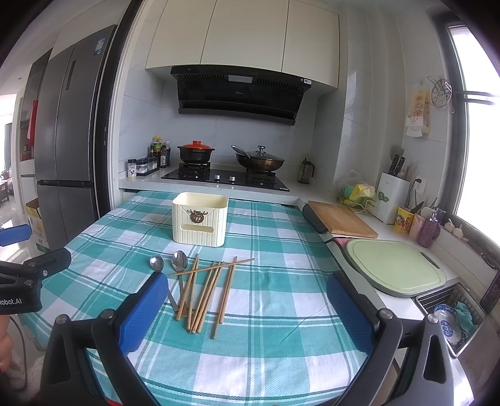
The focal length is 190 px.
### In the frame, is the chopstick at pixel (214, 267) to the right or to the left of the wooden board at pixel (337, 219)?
Left.

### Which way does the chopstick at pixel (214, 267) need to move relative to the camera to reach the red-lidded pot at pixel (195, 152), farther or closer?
Farther.

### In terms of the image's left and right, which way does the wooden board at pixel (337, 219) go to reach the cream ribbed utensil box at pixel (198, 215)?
Left.

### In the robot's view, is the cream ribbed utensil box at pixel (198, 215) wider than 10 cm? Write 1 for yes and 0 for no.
1

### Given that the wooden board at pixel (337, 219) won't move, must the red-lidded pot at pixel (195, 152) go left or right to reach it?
Right.

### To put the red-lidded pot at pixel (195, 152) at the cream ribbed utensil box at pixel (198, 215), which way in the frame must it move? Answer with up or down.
Down.

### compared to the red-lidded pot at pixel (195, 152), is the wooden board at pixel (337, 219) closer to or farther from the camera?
Closer.

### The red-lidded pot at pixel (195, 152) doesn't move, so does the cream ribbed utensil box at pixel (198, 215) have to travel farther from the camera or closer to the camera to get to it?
Farther.

